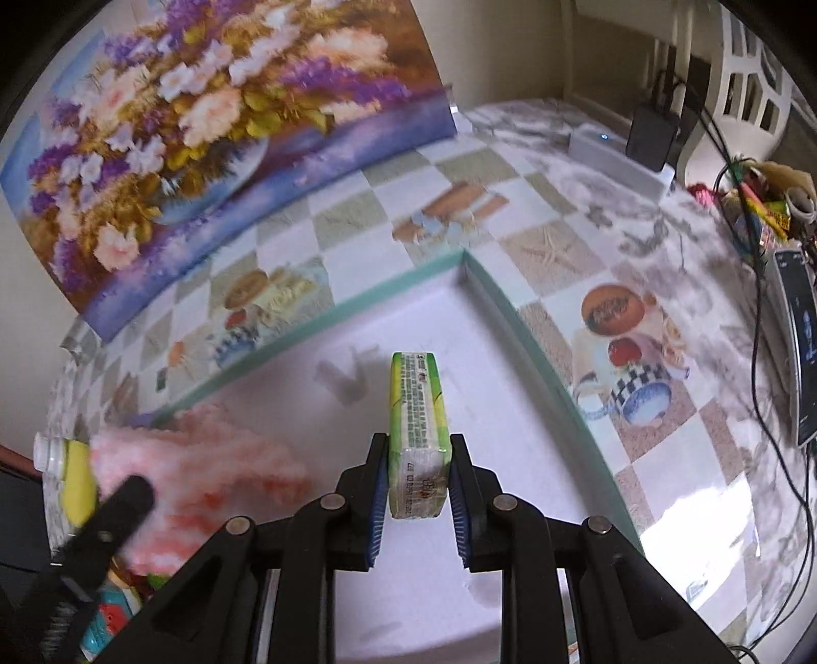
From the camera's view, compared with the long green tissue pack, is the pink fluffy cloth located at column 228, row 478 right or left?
left
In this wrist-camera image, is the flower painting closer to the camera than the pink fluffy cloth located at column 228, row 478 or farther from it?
farther
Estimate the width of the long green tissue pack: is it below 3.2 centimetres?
yep
